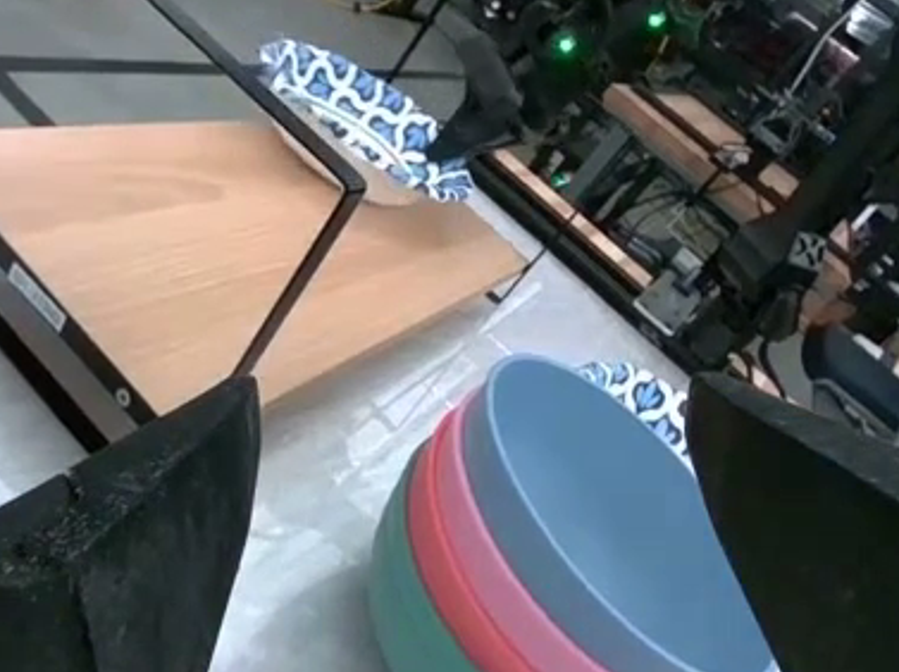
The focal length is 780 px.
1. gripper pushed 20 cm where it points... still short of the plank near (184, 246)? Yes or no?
yes
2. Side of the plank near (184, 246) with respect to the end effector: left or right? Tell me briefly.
It's left for the plank near (184, 246).
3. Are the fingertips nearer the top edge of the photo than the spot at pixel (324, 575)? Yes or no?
Yes.
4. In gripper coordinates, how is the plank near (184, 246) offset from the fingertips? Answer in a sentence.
Move the gripper 11.8 cm to the left, 5.9 cm down and 25.9 cm forward.
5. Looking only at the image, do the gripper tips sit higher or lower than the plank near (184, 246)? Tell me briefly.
The gripper tips are lower in the image.
